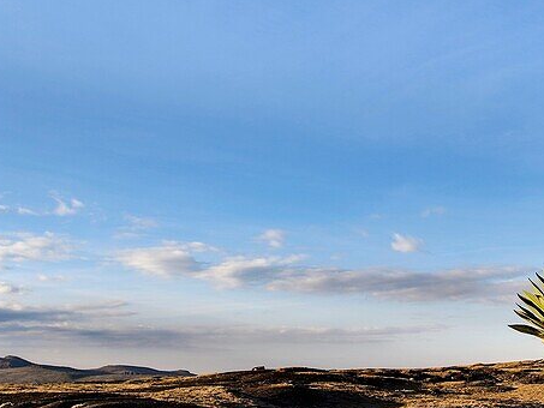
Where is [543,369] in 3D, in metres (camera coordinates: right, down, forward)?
(4.57, 2.81, 10.68)

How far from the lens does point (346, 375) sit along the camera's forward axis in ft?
183

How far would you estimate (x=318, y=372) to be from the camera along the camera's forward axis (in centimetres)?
5804

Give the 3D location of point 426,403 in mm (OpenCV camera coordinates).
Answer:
(9233, 11880, 38690)

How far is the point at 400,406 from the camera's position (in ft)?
124

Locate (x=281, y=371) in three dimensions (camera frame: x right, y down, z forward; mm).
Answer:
(1099, 13795, 55784)

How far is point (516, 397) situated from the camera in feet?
141

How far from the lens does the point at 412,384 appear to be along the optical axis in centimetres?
5098

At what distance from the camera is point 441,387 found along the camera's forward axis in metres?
51.1

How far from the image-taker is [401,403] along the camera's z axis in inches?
1547

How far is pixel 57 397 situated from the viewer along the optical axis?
1206 inches

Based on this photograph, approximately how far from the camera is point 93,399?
3041 cm
